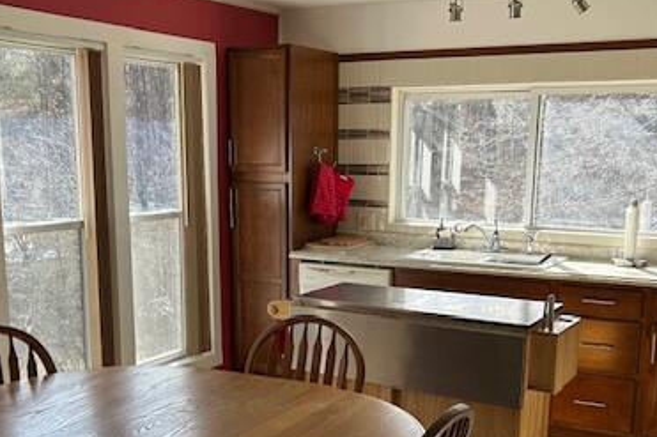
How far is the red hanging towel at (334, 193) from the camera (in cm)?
513.3
